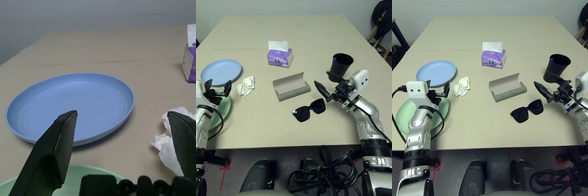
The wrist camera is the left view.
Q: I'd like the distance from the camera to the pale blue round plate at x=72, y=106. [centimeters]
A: 26.5cm
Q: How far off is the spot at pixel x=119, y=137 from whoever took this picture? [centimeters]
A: 20.4cm
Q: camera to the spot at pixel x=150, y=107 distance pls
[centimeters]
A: 25.5cm
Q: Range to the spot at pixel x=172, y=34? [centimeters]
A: 73.0cm
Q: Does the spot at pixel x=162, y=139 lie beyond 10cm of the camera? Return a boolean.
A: true
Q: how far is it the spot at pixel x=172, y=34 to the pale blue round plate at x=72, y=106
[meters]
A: 0.685m
